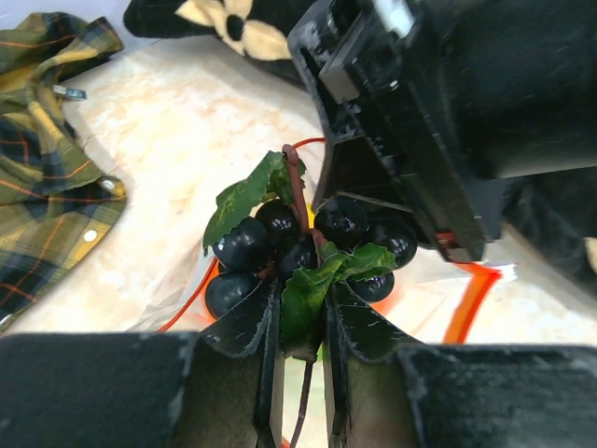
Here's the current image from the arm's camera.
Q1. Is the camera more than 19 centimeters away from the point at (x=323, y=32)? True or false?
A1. false

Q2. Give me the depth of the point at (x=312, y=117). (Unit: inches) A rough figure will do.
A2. That's 19 inches.

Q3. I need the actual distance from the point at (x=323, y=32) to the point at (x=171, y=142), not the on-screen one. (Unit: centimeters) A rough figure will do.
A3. Around 40 centimeters.

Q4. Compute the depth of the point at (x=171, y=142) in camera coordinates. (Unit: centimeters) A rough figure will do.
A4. About 45 centimeters.

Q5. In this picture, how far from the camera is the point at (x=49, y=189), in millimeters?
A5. Estimated at 361 millimeters.

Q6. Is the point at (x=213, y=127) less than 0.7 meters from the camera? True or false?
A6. true

